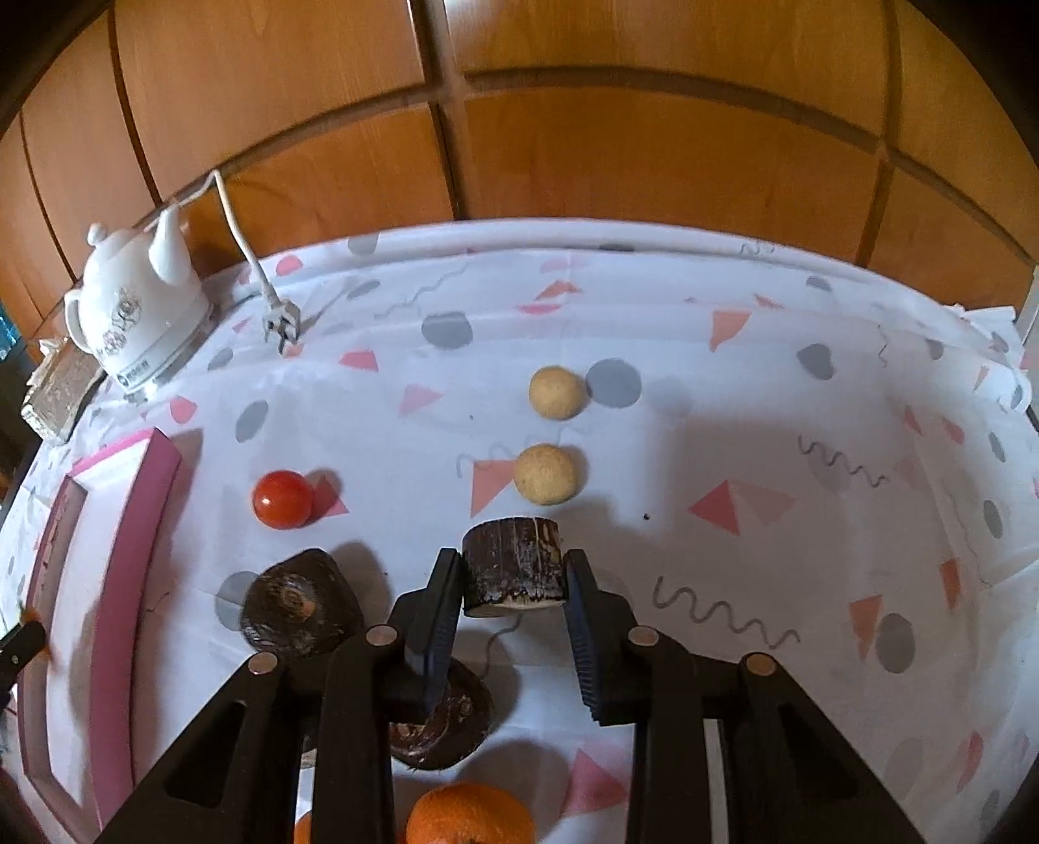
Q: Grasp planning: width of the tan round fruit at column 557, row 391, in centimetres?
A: ~2.7 cm
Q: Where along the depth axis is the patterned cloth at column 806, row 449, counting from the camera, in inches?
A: ~6.7 in
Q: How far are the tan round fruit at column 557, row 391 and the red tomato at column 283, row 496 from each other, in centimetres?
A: ~13.6 cm
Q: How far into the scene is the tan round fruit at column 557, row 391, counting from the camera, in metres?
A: ~0.187 m
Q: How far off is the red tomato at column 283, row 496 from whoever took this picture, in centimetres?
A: ~15.8 cm
